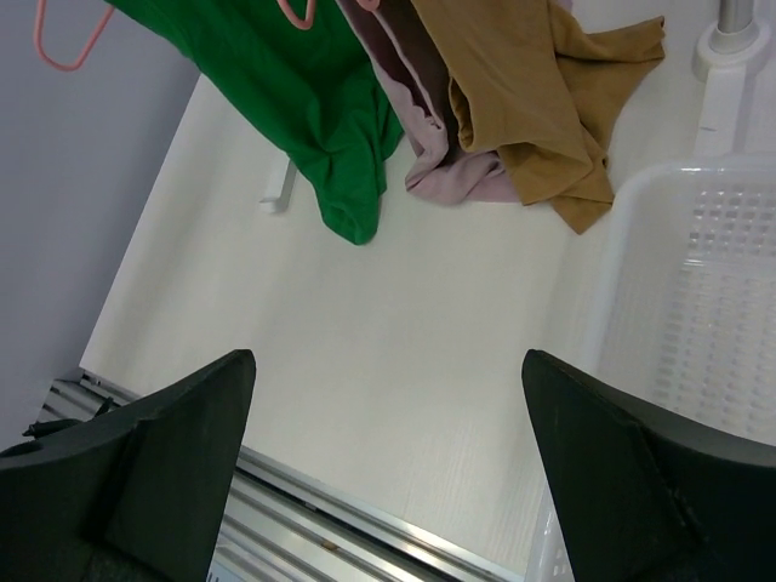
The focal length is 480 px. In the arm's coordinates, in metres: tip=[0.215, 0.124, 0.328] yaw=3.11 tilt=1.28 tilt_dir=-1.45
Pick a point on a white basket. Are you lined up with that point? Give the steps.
White basket: pixel (683, 327)
Where the gripper would land if lowered vertically: (562, 435)
Offset right in the picture ~ 0.109 m
Offset up in the picture ~ 0.079 m
Picture right, in the arm's axes = (cos(yaw), sin(yaw)) = (cos(3.11), sin(3.11)) = (-1.000, 0.032)
Picture up, in the arm's axes = (-sin(yaw), cos(yaw)) = (-0.032, -1.000)
Move = offset right * picture right + offset up * picture up = 0.109 * (-1.000, 0.032) + 0.079 * (-0.032, -1.000) = (-0.112, -0.076) m
New position = tip + move = (0.215, 0.124) + (-0.112, -0.076) = (0.103, 0.048) m
Length of the move = sqrt((-0.112)**2 + (-0.076)**2) = 0.135 m
Lined up (within 0.02 m)? 0.135 >= 0.02, so no
